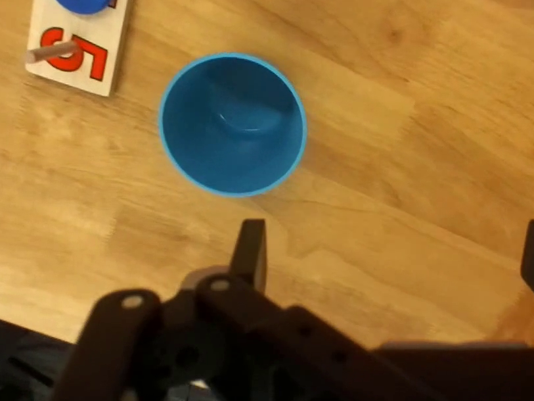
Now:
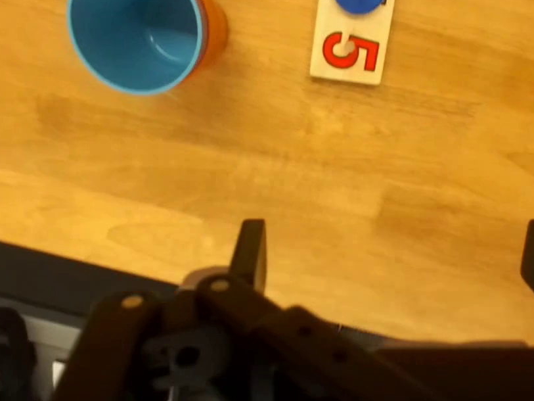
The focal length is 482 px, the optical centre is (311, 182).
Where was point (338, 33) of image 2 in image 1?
[59, 30]
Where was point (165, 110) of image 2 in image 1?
out of view
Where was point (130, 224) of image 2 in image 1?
out of view
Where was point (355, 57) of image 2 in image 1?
[79, 61]
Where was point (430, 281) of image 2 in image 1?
hidden
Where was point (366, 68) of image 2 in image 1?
[92, 75]
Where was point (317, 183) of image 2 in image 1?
[42, 191]
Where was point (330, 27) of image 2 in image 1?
[49, 21]
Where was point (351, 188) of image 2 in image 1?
[81, 202]
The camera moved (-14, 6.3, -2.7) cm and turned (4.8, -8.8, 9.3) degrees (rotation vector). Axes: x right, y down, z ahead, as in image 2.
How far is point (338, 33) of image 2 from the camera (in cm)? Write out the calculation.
Match in image 1: (59, 30)
Lens distortion: small
Corrected for the turn = (59, 30) rotated by (-4.8, 8.8, -9.3) degrees = (134, 115)
Shift in x = 134 − 338 = -204 px
Pixels from centre = 134 − 311 = -177 px
Depth = (focal length × move right − pixels from centre × move ahead) / shift = (482 × (-14) − (-177) × (-2.7)) / (-204) = (-6748 − 477.9) / (-204) = -7225.9 / (-204) = 35.4 cm
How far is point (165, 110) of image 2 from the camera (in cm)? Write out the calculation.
Match in image 1: out of view, so can't triangulate
Depth by eye ≈ 39.7 cm
